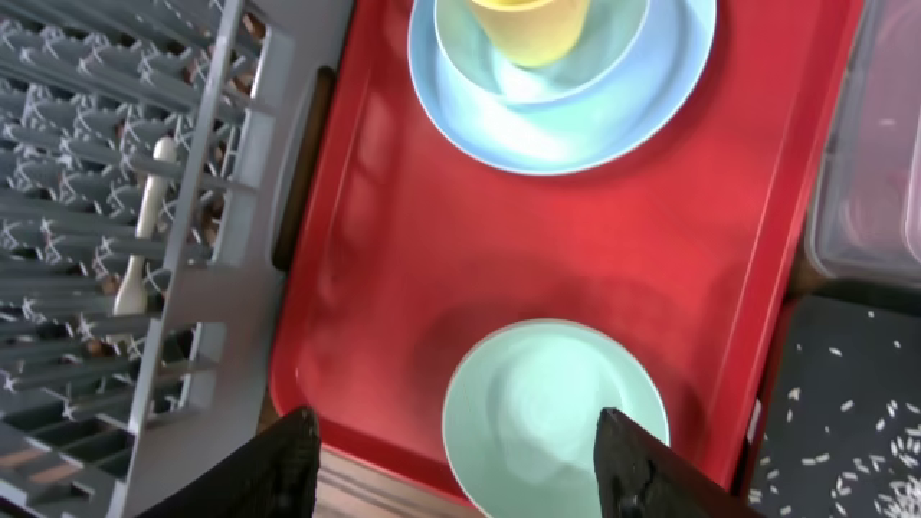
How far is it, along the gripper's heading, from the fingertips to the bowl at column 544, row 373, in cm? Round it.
About 16 centimeters.
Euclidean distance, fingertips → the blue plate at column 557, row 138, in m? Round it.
0.24 meters.
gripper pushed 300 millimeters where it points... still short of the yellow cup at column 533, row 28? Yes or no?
No
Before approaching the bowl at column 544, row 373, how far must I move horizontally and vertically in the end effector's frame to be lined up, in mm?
The alignment correction needed for the bowl at column 544, row 373 in gripper coordinates is 54 millimeters to the right and 116 millimeters down.
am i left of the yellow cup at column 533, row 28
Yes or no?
Yes
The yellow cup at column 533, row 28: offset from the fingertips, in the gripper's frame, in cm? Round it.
It's 4 centimeters to the right, 8 centimeters up and 20 centimeters forward.
